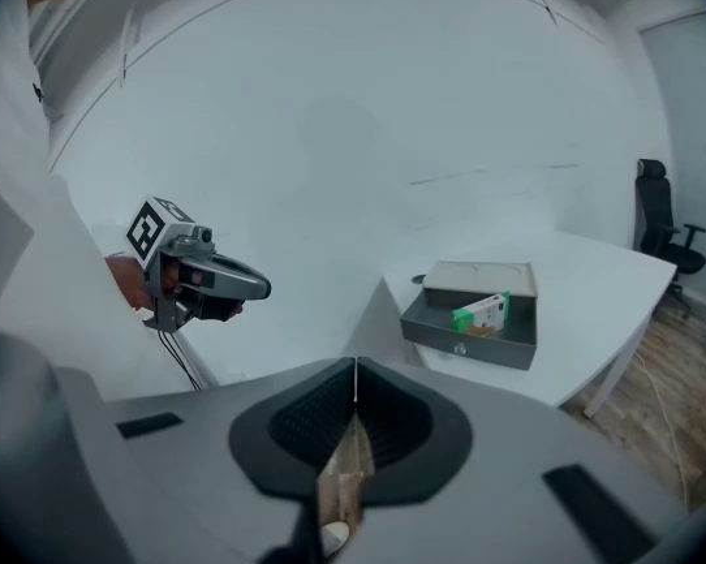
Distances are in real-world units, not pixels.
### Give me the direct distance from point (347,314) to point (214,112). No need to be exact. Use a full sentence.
Point (347,314) and point (214,112) are 87 centimetres apart.

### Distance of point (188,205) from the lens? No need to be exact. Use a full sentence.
The distance from the camera to point (188,205) is 56 centimetres.

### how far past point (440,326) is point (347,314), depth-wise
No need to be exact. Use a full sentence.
The additional distance from the camera to point (347,314), beyond point (440,326), is 37 centimetres.

